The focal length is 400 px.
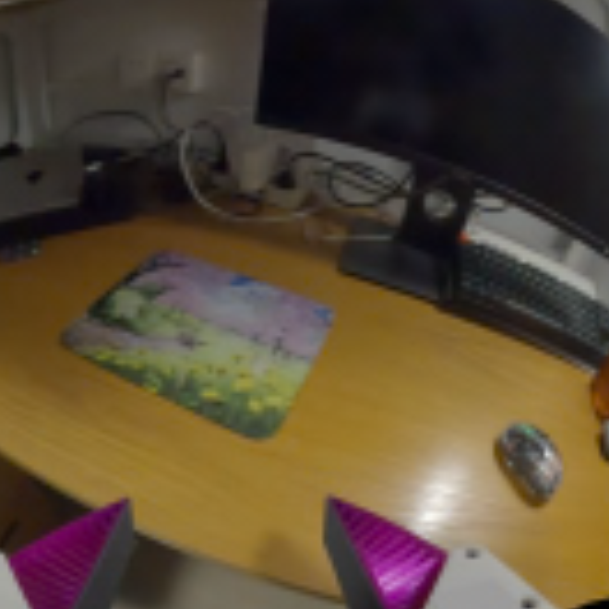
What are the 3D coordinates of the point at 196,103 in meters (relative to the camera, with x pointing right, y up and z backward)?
(-0.206, 0.429, -0.753)

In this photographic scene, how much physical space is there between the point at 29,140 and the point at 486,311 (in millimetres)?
1068

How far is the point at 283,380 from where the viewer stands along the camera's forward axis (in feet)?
1.349

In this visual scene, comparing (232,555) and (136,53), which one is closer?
(232,555)

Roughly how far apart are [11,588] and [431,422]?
0.411 m

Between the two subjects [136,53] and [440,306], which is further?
[136,53]

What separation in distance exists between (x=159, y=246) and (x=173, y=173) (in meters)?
0.257

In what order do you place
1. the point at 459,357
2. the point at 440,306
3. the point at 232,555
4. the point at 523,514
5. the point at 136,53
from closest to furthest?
the point at 232,555, the point at 523,514, the point at 459,357, the point at 440,306, the point at 136,53

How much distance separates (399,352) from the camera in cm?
48.2

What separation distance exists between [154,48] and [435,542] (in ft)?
3.070

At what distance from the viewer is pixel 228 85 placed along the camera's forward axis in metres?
0.716

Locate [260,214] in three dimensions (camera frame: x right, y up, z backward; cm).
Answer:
(-7.2, 15.7, -68.8)

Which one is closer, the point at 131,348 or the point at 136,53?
the point at 131,348

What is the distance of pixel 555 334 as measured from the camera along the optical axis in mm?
536

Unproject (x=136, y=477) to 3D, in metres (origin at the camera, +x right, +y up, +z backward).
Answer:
(-0.139, -0.146, -0.298)

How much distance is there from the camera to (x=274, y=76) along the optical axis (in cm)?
45.9

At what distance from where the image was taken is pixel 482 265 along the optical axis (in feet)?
1.880

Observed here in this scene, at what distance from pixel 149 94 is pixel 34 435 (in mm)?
746

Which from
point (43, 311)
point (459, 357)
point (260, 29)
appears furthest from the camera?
point (260, 29)

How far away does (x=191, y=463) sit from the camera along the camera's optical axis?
12.62 inches

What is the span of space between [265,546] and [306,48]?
1.754 feet

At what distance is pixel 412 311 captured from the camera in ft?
1.812

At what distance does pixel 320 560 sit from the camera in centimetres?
27.5
